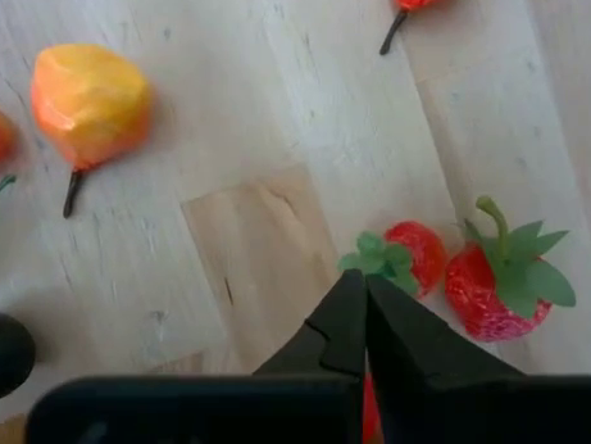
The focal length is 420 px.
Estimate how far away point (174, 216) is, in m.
0.134
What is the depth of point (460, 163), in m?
0.143
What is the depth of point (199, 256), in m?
0.135
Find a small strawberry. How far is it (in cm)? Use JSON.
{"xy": [505, 288], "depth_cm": 12.0}
